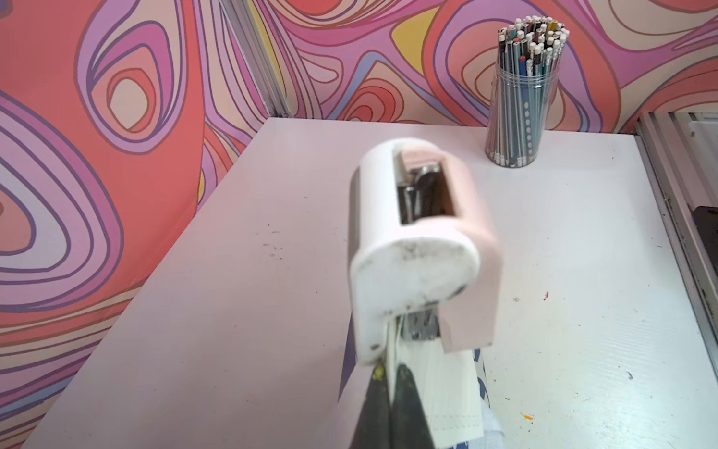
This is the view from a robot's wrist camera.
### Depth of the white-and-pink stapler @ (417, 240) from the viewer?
66 millimetres.

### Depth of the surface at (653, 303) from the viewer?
343 millimetres.

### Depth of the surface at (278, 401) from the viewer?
376 millimetres.

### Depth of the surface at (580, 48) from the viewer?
472 millimetres.

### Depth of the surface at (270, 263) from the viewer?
490 millimetres.

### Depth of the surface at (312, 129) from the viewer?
669 millimetres.

